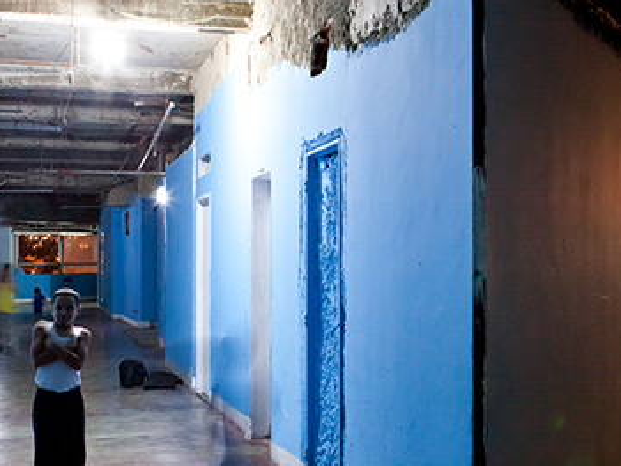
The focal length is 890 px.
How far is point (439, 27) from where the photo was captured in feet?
14.2

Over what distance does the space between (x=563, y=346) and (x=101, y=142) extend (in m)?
15.1

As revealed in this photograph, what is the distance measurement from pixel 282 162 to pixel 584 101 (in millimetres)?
2782

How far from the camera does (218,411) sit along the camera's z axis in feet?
32.5

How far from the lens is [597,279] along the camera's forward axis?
5280 mm

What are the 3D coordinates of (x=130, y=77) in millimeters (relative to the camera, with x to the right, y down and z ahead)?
(-2240, -1957, 11759)

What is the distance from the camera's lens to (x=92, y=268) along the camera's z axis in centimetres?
4301

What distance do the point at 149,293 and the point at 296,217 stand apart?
17544mm

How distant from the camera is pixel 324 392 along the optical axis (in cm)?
628

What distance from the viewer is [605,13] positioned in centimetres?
542

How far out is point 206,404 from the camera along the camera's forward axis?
1052 cm

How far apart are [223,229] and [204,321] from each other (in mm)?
1907

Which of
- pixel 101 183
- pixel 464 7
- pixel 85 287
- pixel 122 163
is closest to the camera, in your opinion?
pixel 464 7

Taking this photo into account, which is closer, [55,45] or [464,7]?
[464,7]

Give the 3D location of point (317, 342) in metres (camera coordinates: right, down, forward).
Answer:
(0.05, 0.78, 6.38)

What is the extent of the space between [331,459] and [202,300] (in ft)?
17.5

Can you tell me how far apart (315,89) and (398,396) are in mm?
2562

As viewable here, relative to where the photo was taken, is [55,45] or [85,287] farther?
[85,287]

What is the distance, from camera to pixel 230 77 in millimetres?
9479

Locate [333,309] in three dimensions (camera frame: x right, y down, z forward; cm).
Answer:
(16, 51, 602)

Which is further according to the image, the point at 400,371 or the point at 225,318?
the point at 225,318

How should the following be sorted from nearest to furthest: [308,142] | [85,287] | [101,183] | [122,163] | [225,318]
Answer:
[308,142] → [225,318] → [122,163] → [101,183] → [85,287]

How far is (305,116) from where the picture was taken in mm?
6671
